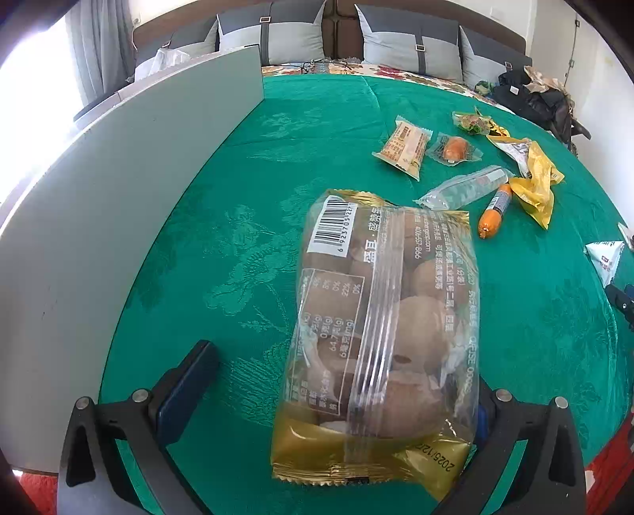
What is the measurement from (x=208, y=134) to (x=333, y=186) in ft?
0.458

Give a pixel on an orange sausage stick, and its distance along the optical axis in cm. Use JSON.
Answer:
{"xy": [493, 212], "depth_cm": 14.8}

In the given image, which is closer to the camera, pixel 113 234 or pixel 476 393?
pixel 476 393

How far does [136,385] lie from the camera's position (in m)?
0.097

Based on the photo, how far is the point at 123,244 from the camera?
11.8 cm

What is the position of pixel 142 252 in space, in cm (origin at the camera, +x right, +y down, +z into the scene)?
(-12.5, -1.4, 13.8)

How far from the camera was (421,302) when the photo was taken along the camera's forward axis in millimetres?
75

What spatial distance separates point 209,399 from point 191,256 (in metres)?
0.091

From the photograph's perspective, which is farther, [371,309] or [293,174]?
[293,174]

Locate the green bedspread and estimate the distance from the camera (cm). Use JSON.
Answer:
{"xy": [277, 166], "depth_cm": 19.4}

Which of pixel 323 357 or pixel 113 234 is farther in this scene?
pixel 113 234

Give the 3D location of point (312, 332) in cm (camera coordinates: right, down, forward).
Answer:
(-0.2, 1.9, 7.4)

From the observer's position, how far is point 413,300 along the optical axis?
0.076 m

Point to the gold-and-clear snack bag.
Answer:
[380, 329]

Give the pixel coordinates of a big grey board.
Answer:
[99,206]

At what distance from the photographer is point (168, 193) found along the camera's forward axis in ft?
0.514

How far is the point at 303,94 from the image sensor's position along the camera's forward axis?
1.044 feet

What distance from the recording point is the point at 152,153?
0.127 meters

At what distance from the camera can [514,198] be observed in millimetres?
182

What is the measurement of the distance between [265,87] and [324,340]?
0.481 meters

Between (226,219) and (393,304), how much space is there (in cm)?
13.2
